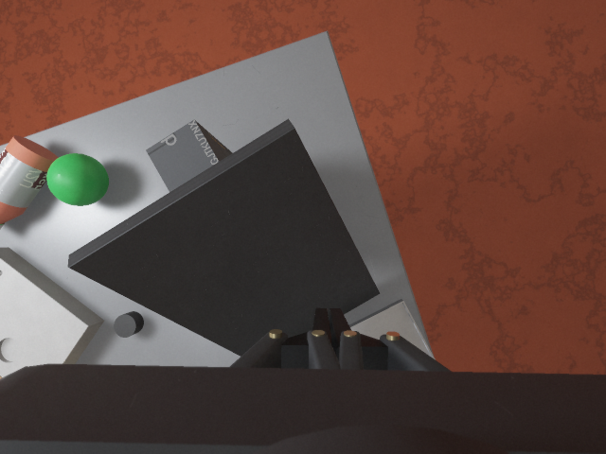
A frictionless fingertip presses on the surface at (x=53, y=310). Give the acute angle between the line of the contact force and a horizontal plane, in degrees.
90

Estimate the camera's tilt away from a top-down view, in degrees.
5

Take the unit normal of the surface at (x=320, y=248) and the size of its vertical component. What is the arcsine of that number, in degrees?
36

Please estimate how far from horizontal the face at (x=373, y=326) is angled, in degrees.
0

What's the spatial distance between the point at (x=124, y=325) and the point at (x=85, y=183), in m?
0.156

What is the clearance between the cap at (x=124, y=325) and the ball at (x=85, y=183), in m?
0.125

